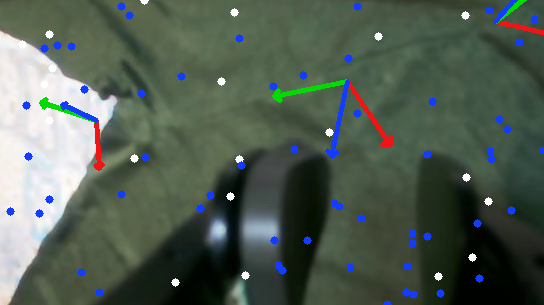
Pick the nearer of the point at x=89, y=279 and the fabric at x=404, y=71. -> The fabric at x=404, y=71
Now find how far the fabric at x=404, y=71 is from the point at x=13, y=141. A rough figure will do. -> 0.45 m
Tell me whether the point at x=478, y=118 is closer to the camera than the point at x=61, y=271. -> Yes
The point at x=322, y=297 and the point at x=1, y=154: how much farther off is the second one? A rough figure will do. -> 0.32 m
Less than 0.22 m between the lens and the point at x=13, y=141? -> No
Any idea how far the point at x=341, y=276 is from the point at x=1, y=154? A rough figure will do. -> 0.45 m
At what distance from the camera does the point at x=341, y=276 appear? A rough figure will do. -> 0.22 m
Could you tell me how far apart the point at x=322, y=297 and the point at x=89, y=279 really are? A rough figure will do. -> 0.21 m
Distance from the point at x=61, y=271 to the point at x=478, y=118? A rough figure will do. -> 0.35 m
